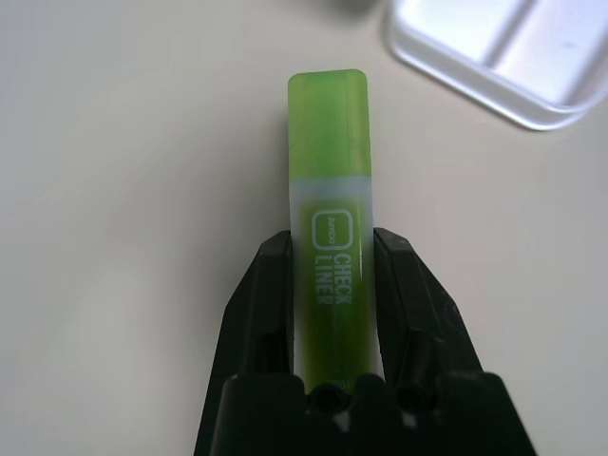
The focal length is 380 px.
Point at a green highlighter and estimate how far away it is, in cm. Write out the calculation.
Position in the image: (330, 161)
Edges: (291, 232), (371, 230)
Size in pixels = sqrt((371 - 291)**2 + (232 - 230)**2) = 80 px
Real size ~ 2.3 cm
Depth = focal length * real size / size in pixels = 380 * 2.3 / 80 = 10.9 cm
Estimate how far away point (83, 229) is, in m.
0.16
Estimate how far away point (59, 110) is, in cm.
16.3
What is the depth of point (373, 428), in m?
0.06
